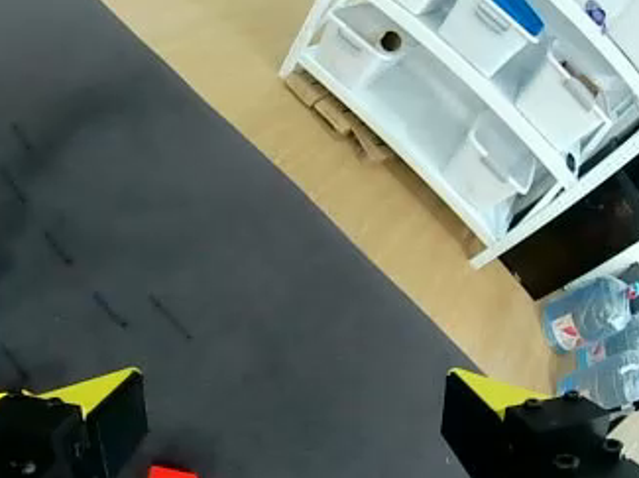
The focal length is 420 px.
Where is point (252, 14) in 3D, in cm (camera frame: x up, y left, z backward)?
(106.4, 31.3, -175.4)

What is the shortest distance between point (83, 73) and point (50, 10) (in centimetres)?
14.2

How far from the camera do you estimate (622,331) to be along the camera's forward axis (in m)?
1.303

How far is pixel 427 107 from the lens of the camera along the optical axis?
5.417 feet

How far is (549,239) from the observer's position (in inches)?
56.56

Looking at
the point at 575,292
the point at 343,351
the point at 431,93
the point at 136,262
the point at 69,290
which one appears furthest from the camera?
the point at 431,93

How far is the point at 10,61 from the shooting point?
0.329m

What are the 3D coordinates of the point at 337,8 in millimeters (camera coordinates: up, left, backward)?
(851, -69, -1373)

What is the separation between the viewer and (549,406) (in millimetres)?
78

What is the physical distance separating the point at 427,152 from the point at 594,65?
2.538 feet

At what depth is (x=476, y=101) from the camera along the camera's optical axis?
5.456 ft

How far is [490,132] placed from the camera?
1.401 m

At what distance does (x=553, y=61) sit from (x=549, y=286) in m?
0.920

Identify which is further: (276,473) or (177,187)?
(177,187)

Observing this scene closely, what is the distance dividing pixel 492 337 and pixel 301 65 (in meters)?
1.287

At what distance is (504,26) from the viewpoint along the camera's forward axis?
3.358ft

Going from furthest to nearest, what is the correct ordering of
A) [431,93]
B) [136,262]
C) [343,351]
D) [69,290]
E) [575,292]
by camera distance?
[431,93], [575,292], [343,351], [136,262], [69,290]

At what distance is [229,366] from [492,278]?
146.0cm

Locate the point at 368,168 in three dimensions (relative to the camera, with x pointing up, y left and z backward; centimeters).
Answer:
(26.7, -18.6, -154.8)

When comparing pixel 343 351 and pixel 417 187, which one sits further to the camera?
pixel 417 187

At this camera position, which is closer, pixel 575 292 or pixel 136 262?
pixel 136 262

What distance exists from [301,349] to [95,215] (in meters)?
0.204

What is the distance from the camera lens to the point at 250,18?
173.1cm
